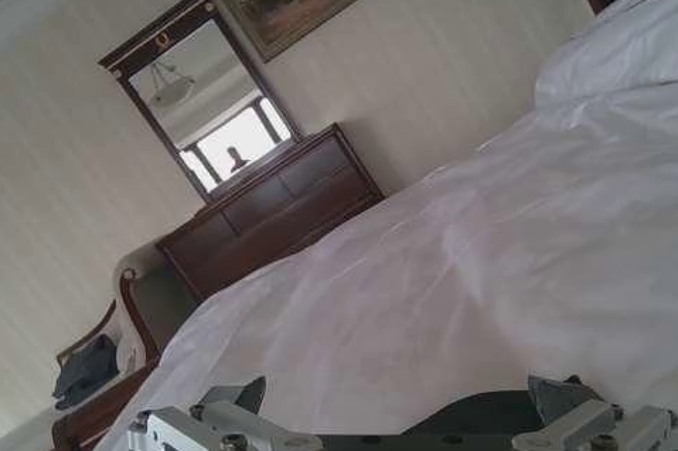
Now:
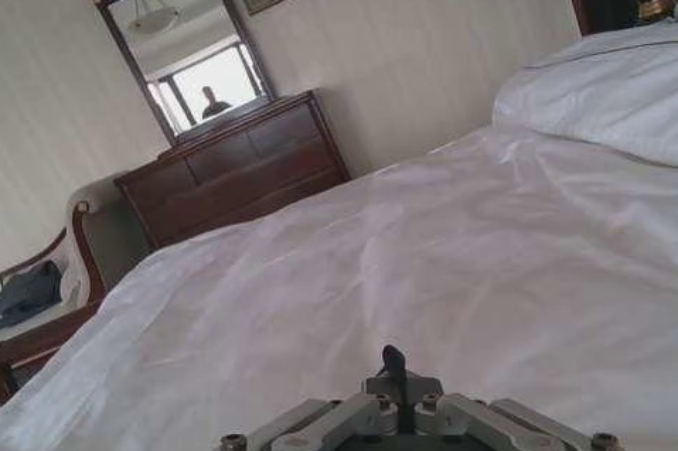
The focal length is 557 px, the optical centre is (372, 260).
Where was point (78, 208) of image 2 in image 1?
[124, 276]
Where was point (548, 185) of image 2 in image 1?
[644, 128]
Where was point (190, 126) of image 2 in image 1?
[220, 183]
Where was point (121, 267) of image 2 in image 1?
[173, 325]
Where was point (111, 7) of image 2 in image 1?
[132, 80]
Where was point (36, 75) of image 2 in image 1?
[69, 157]
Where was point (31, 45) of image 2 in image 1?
[62, 129]
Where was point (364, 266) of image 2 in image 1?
[451, 251]
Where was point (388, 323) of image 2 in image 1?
[509, 293]
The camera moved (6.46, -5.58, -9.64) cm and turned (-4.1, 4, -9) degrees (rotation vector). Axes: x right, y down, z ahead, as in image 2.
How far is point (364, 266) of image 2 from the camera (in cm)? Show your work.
Match in image 1: (451, 251)
Lens distortion: small
Corrected for the turn = (451, 251) rotated by (4.1, -4, 9) degrees = (416, 221)
Disparity in x = 416 − 364 = 52 px
Pixels from centre = 416 − 372 = 44 px
Depth = (focal length × move right − pixels from centre × move ahead) ÷ disparity = (557 × 6.46 − 44 × (-9.64)) ÷ 52 = (3598.22 − (-424.16)) ÷ 52 = 4022.38 ÷ 52 = 77.4 cm
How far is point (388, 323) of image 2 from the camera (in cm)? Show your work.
Match in image 1: (509, 293)
Lens distortion: small
Corrected for the turn = (509, 293) rotated by (4.1, -4, 9) degrees = (465, 271)
Disparity in x = 465 − 388 = 77 px
Pixels from centre = 465 − 372 = 93 px
Depth = (focal length × move right − pixels from centre × move ahead) ÷ disparity = (557 × 6.46 − 93 × (-9.64)) ÷ 77 = (3598.22 − (-896.52)) ÷ 77 = 4494.74 ÷ 77 = 58.4 cm
